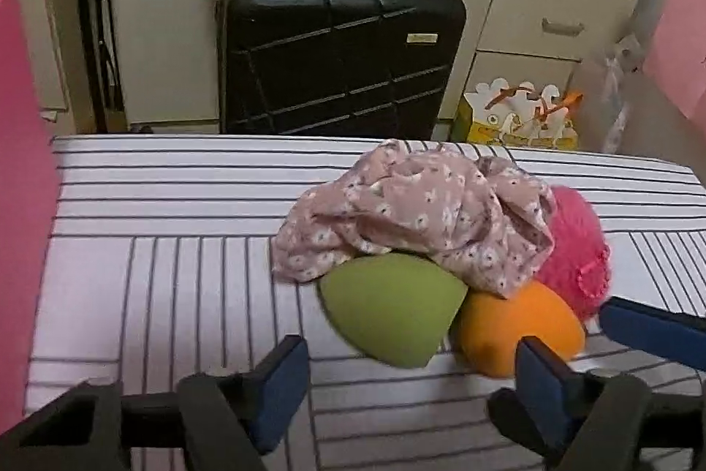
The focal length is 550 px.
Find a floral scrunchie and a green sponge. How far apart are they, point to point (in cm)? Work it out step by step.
Floral scrunchie: pixel (414, 214), depth ≈ 17.1 cm
Green sponge: pixel (392, 310), depth ≈ 18.6 cm
Difference in the image plane ≈ 3.3 cm
Depth difference = 18.6 − 17.1 = 1.5 cm
Total distance = √(difference in the image plane² + depth difference²) = √(3.3² + 1.5²) = 3.6 cm
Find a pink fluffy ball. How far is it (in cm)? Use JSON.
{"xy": [576, 244], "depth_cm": 21.6}
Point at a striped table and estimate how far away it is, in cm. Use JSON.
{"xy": [169, 280], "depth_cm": 20.2}
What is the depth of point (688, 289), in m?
0.265
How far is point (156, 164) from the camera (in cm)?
24.1
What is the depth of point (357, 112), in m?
0.807
